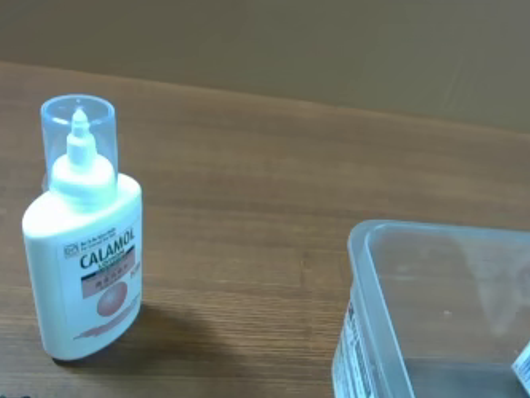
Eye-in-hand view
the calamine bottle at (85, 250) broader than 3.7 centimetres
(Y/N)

Y

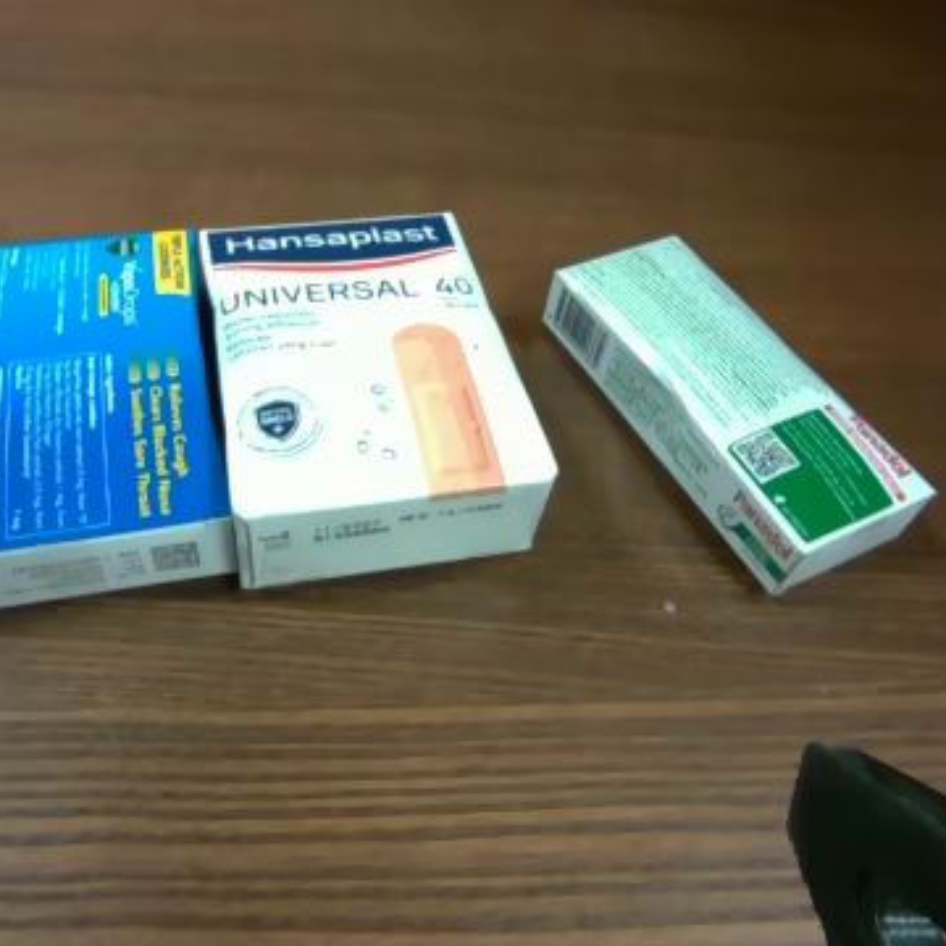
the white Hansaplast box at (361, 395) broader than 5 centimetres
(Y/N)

Y

